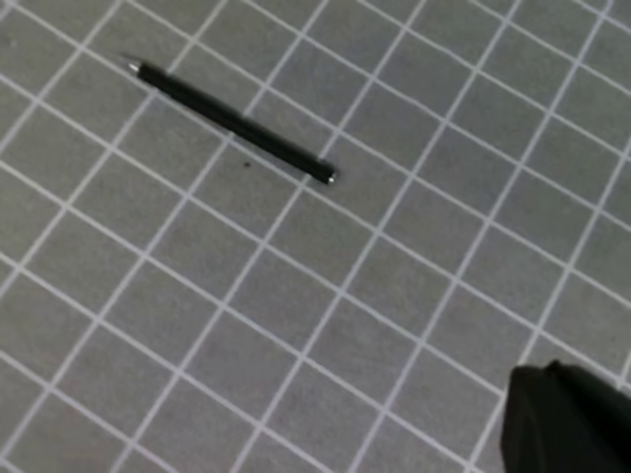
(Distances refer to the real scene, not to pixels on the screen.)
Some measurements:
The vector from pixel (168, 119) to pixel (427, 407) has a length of 0.207 meters.
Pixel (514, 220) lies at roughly 0.332 meters from the camera.
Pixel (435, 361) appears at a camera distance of 0.311 meters.
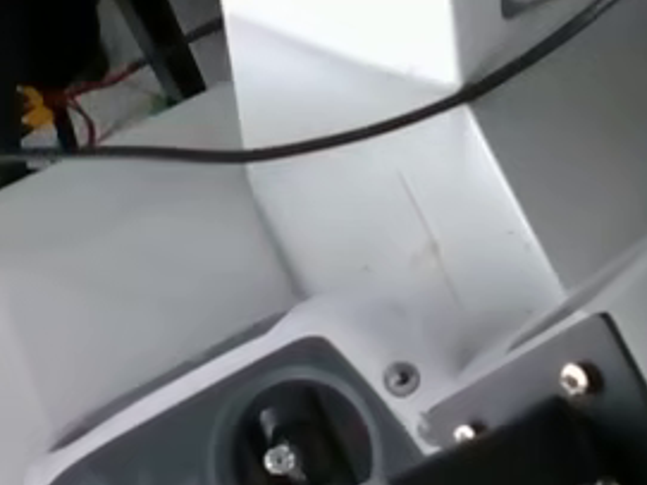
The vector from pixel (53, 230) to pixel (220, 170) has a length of 0.069 meters.
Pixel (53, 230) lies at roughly 0.552 meters from the camera.
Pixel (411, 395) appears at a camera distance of 0.438 meters.
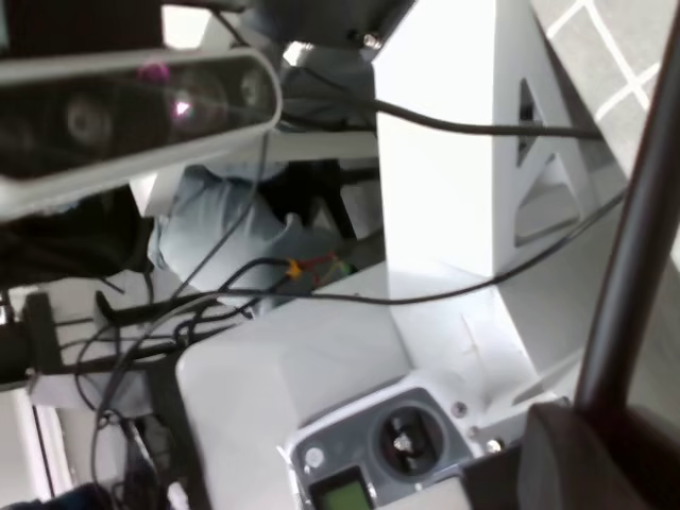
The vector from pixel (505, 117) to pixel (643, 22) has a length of 0.115 meters.
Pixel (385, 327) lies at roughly 0.557 meters from the camera.
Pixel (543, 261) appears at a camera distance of 0.483 meters.
